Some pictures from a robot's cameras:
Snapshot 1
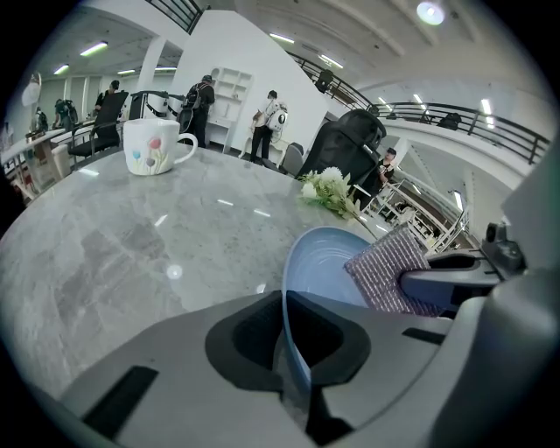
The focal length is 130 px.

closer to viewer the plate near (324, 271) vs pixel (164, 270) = Pixel (164, 270).
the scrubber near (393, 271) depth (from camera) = 10.7 cm.
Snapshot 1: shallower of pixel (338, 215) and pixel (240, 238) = Pixel (240, 238).
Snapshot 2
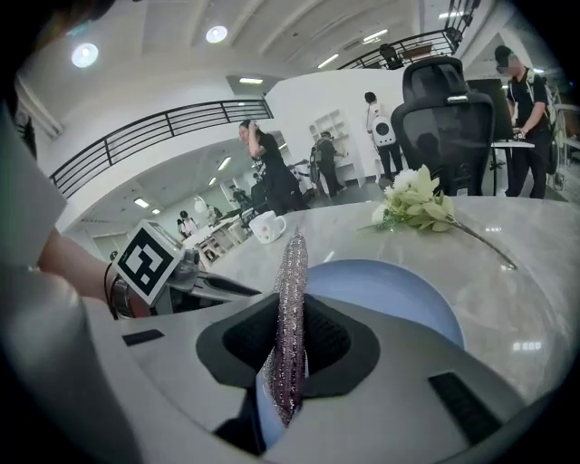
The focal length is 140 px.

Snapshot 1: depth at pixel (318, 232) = 18.2 cm.
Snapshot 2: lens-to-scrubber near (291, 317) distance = 8.7 cm.
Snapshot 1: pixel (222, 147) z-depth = 279.6 cm.
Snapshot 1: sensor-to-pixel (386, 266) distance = 11.0 cm.
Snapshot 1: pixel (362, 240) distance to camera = 21.3 cm.
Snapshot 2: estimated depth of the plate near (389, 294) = 14.4 cm.
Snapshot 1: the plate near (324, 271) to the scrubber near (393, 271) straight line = 8.1 cm.
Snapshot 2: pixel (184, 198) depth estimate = 324.4 cm.
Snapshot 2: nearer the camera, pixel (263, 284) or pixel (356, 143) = Pixel (263, 284).
